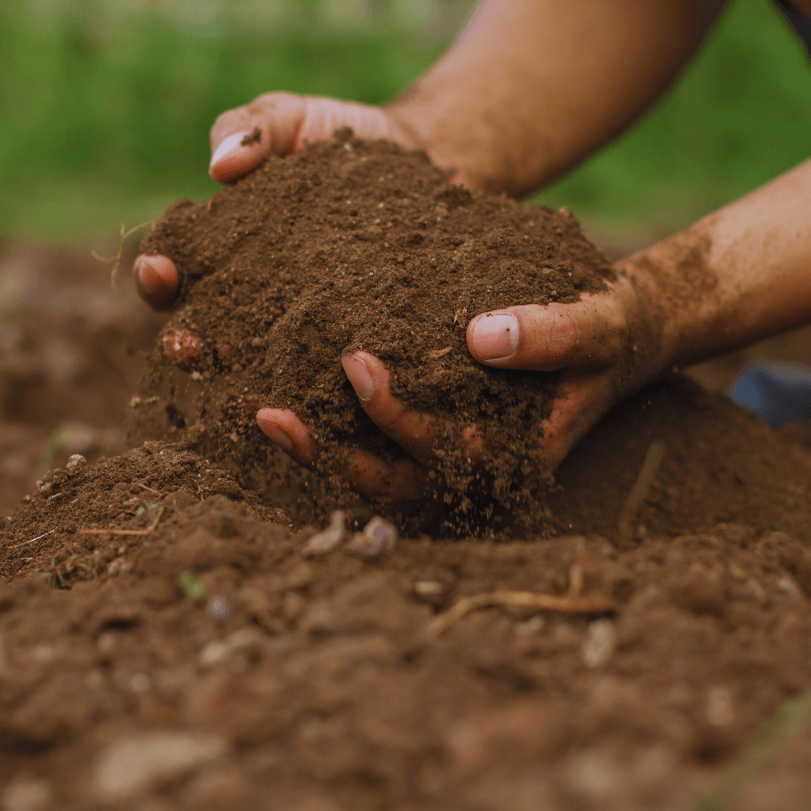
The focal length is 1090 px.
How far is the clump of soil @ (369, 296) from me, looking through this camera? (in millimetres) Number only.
461
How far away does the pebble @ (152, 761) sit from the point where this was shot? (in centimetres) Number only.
30.2
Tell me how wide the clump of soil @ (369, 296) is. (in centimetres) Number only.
20.3
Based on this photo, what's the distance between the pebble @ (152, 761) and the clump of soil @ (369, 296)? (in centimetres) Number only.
22.2
